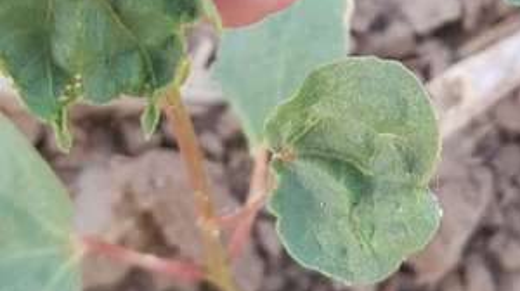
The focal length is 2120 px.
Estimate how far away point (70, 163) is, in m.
0.34
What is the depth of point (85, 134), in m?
0.34
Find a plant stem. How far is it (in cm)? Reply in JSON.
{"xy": [203, 201], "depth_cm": 29.3}
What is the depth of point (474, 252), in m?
0.34
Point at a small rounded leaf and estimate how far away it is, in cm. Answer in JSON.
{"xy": [356, 168], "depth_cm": 25.6}
